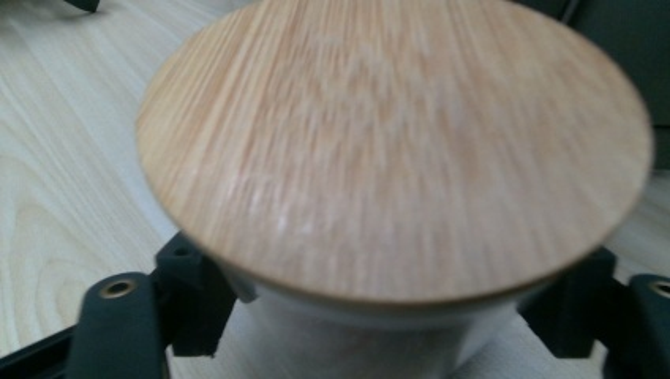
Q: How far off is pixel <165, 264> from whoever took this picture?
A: approx. 0.067 metres
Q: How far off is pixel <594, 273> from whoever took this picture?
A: approx. 0.063 metres
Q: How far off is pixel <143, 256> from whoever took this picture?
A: approx. 0.124 metres
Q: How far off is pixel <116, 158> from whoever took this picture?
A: approx. 0.157 metres
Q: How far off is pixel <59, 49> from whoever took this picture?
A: approx. 0.226 metres
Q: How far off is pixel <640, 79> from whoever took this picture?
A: approx. 0.105 metres
